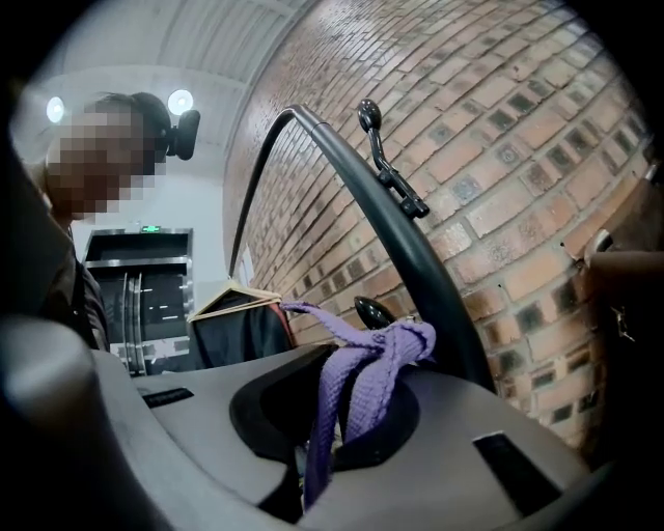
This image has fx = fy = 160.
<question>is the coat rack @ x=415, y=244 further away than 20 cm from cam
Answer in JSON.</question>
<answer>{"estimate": false}</answer>
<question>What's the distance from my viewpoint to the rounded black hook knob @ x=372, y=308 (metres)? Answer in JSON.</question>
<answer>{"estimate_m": 0.114}</answer>
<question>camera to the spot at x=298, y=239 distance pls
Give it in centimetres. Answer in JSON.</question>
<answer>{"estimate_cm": 60.2}</answer>
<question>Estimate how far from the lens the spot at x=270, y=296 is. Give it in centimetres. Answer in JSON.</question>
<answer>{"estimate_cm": 72.0}</answer>
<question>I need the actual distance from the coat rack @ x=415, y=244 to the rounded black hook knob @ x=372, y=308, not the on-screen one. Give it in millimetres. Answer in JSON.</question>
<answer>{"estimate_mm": 56}</answer>
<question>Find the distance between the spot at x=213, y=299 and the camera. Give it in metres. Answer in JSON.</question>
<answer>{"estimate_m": 0.634}</answer>
